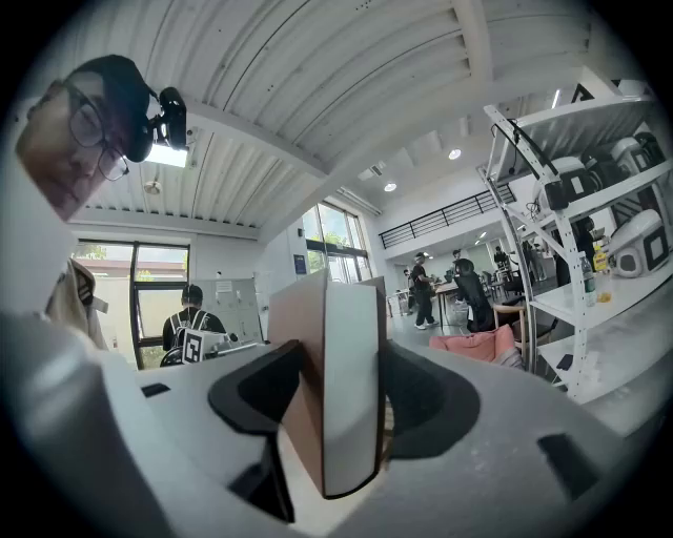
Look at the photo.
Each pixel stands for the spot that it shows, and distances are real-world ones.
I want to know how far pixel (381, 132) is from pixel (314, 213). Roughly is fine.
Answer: 4.0 meters.
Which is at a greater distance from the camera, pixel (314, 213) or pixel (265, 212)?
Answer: Pixel (314, 213).
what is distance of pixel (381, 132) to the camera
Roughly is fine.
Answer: 1.3 meters.
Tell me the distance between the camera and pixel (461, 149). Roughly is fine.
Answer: 4.3 meters.
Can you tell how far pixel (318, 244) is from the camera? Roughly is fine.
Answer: 4.7 meters.
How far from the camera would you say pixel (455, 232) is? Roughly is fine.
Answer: 5.4 meters.
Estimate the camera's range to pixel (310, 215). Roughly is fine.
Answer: 4.8 meters.
